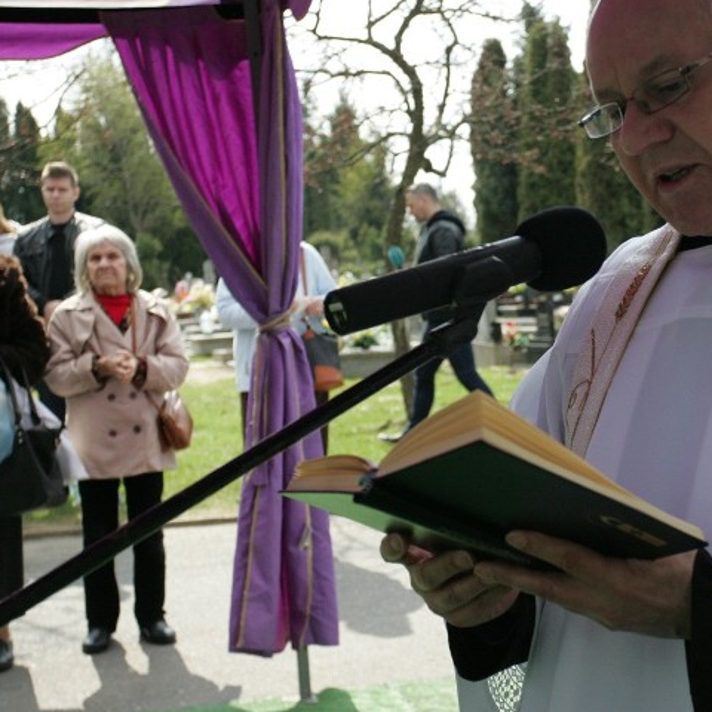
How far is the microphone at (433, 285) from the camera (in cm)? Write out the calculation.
Opposite edges: (324, 307), (606, 237)
Physical size across the line of sight ≈ 38.0 cm
Apparent size = √((606 − 324)² + (307 − 237)²) = 291 px
Focal length ≈ 1200 px
Distance from the camera = focal length × physical size / apparent size = 1200 × 38.0 / 291 = 156.7 cm
